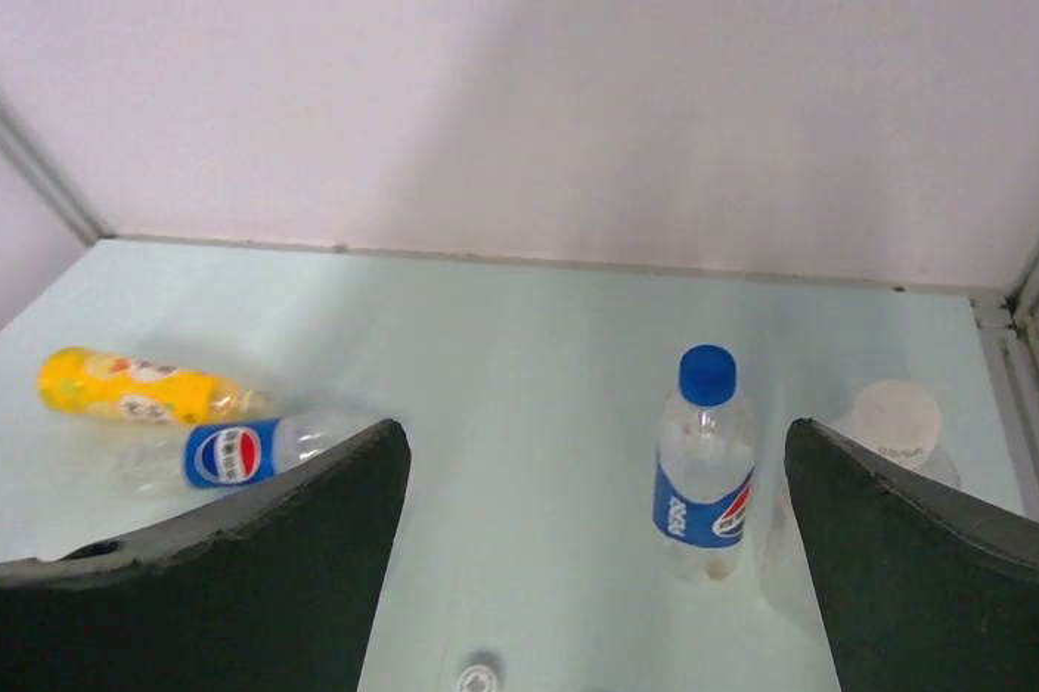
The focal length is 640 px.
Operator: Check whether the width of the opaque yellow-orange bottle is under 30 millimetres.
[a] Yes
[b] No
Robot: b
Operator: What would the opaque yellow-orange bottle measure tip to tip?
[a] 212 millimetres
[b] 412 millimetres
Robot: a
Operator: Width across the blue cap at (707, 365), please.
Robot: 29 millimetres
